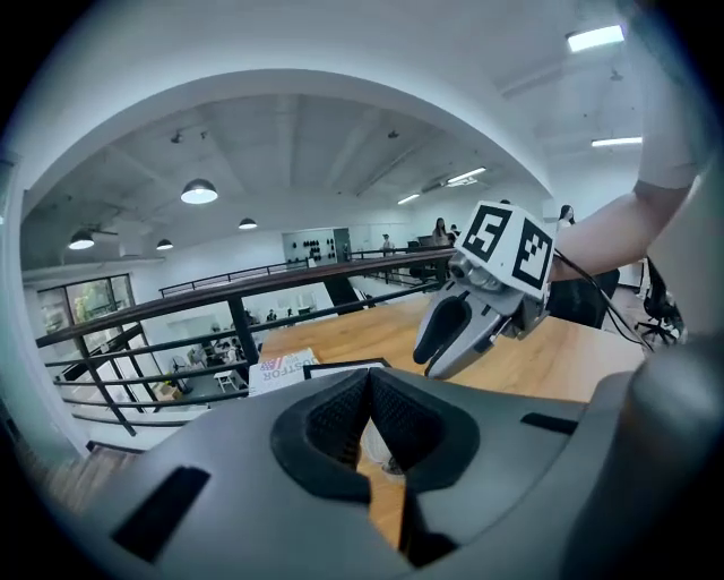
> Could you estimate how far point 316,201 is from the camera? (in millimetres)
6122 mm.
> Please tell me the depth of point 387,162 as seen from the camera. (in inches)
173.7 in.
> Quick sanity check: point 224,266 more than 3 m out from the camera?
Yes.
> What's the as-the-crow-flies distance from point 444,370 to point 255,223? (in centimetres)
621.7 cm.
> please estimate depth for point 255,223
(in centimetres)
478.2 cm.
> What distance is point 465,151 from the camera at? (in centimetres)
343.1 cm.
